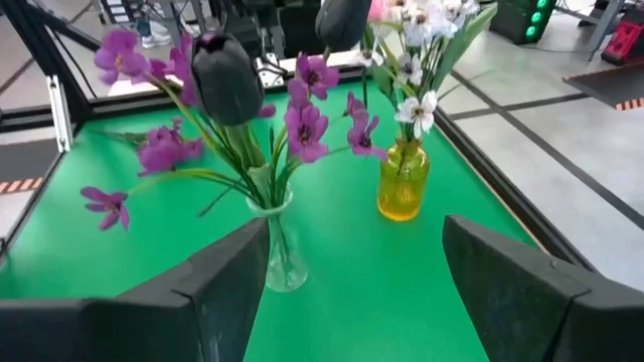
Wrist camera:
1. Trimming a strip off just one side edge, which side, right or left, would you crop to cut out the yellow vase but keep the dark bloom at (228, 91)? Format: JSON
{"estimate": "right"}
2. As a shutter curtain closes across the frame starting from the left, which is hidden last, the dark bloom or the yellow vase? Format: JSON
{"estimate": "the yellow vase"}
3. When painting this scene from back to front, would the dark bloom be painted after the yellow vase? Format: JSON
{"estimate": "yes"}
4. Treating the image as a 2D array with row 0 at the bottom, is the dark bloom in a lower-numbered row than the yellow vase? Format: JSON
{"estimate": "no"}
